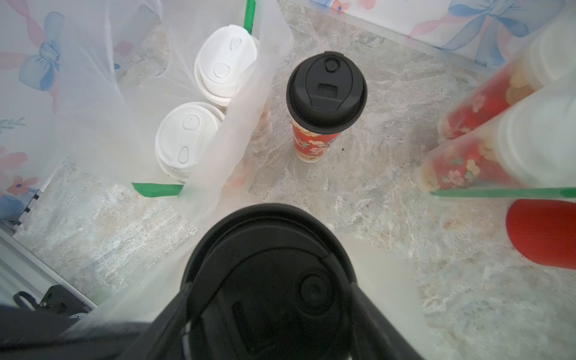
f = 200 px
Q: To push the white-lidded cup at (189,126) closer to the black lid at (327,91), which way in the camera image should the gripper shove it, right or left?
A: Right.
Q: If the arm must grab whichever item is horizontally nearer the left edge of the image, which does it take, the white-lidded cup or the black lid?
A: The white-lidded cup.
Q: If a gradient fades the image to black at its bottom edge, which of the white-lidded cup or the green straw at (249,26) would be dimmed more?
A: The white-lidded cup.
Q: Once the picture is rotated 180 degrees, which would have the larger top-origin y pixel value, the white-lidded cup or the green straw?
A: The green straw.
